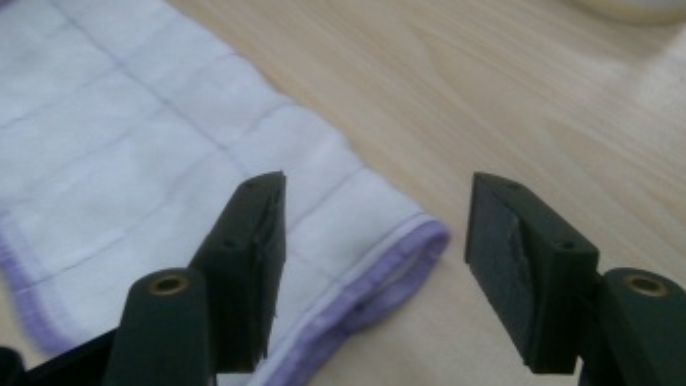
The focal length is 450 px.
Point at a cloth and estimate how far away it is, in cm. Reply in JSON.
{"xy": [94, 119], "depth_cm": 21.9}
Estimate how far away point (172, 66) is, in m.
0.233
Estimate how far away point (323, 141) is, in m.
0.197
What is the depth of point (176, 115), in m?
0.215
